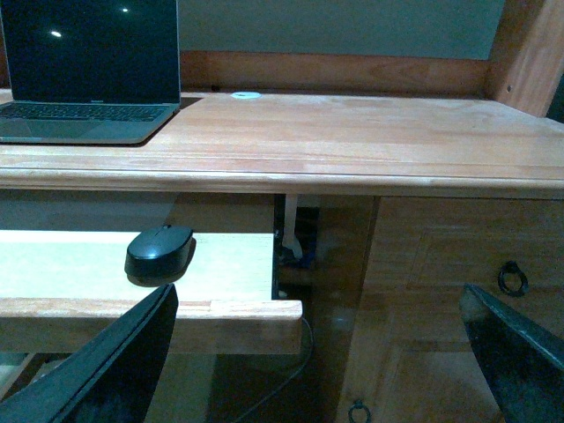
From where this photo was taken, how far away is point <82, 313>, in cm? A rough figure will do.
28

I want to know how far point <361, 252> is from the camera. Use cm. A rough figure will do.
46

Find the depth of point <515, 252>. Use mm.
451

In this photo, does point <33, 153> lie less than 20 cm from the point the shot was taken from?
No.

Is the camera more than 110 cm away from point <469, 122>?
No.

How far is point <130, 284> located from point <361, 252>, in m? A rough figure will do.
0.28

